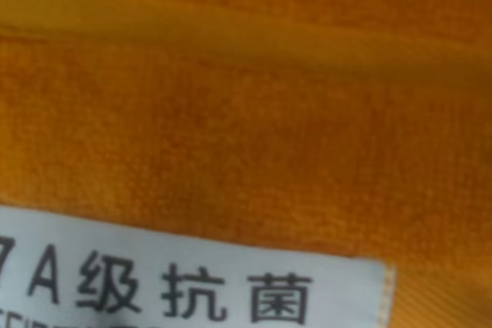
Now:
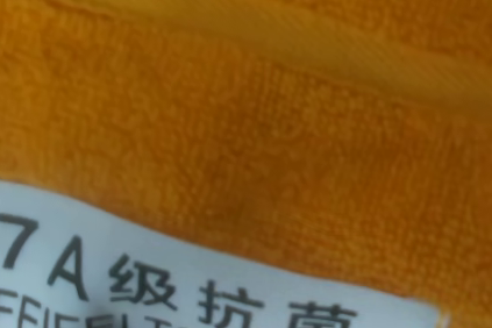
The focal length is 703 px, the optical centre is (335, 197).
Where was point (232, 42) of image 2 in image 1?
[158, 47]
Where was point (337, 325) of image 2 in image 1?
[296, 293]
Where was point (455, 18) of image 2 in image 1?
out of view
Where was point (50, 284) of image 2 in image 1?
[30, 294]
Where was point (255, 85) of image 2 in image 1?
[185, 83]
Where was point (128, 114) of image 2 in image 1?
[75, 127]
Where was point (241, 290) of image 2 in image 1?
[201, 269]
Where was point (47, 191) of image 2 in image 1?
[13, 209]
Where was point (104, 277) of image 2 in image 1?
[75, 277]
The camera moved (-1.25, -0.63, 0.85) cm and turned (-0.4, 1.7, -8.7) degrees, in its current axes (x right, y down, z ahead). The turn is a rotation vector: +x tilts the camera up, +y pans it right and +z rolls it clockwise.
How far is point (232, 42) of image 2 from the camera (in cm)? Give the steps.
In image 1: (158, 47)
Lens distortion: small
With the camera's turn undone = (158, 47) rotated by (0.4, -1.7, 8.7) degrees = (161, 14)
Parallax in x = 161 - 232 = -71 px
Pixels from centre = 161 - 335 = -174 px
Depth = (focal length * move right - pixels from centre * move ahead) / parallax = (703 * (-1.25) - (-174) * 0.85) / (-71) = (-878.75 - (-147.9)) / (-71) = -730.85 / (-71) = 10.3 cm
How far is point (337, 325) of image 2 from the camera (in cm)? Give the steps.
In image 1: (296, 293)
Lens distortion: small
With the camera's turn undone = (296, 293) rotated by (0.4, -1.7, 8.7) degrees = (261, 280)
Parallax in x = 261 - 337 = -76 px
Pixels from centre = 261 - 335 = -74 px
Depth = (focal length * move right - pixels from centre * move ahead) / parallax = (703 * (-1.25) - (-74) * 0.85) / (-76) = (-878.75 - (-62.9)) / (-76) = -815.85 / (-76) = 10.7 cm
